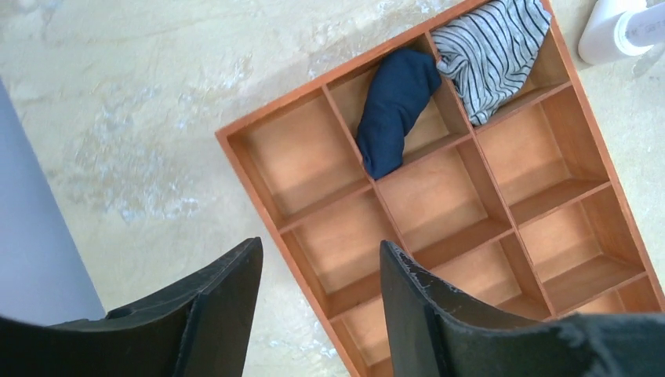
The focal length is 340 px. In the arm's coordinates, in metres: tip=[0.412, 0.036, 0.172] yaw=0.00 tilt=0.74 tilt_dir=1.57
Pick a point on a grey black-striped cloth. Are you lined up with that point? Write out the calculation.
Grey black-striped cloth: pixel (490, 42)
Spot straight below the gripper: (326, 205)
Offset right in the image ~ 0.118 m
Offset up in the image ~ 0.122 m
Image right, in the arm's axes = (cos(yaw), sin(yaw)) = (cos(0.00), sin(0.00)) = (1.000, 0.000)
Image up, in the arm's axes = (-sin(yaw), cos(yaw)) = (0.000, 1.000)
Move = offset right * image right + offset up * image up = 0.118 * (1.000, 0.000) + 0.122 * (0.000, 1.000) = (0.118, 0.122) m
New position = tip + move = (0.412, 0.036) + (0.118, 0.122) = (0.530, 0.158) m
Length of the move = sqrt(0.118**2 + 0.122**2) = 0.170 m
Lined up (within 0.02 m)? 0.170 >= 0.02, so no
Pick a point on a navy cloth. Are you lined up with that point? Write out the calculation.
Navy cloth: pixel (405, 84)
Spot straight below the gripper: (326, 205)
Offset right in the image ~ 0.057 m
Offset up in the image ~ 0.092 m
Image right, in the arm's axes = (cos(yaw), sin(yaw)) = (cos(0.00), sin(0.00)) = (1.000, 0.000)
Image up, in the arm's axes = (-sin(yaw), cos(yaw)) = (0.000, 1.000)
Move = offset right * image right + offset up * image up = 0.057 * (1.000, 0.000) + 0.092 * (0.000, 1.000) = (0.057, 0.092) m
New position = tip + move = (0.412, 0.036) + (0.057, 0.092) = (0.469, 0.128) m
Length of the move = sqrt(0.057**2 + 0.092**2) = 0.108 m
Lined up (within 0.02 m)? 0.108 >= 0.02, so no
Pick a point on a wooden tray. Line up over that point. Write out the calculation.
Wooden tray: pixel (499, 204)
Spot straight below the gripper: (326, 205)
Offset right in the image ~ 0.139 m
Offset up in the image ~ 0.002 m
Image right, in the arm's axes = (cos(yaw), sin(yaw)) = (cos(0.00), sin(0.00)) = (1.000, 0.000)
Image up, in the arm's axes = (-sin(yaw), cos(yaw)) = (0.000, 1.000)
Move = offset right * image right + offset up * image up = 0.139 * (1.000, 0.000) + 0.002 * (0.000, 1.000) = (0.139, 0.002) m
New position = tip + move = (0.412, 0.036) + (0.139, 0.002) = (0.551, 0.038) m
Length of the move = sqrt(0.139**2 + 0.002**2) = 0.139 m
Already lined up (within 0.02 m)? 0.139 >= 0.02, so no
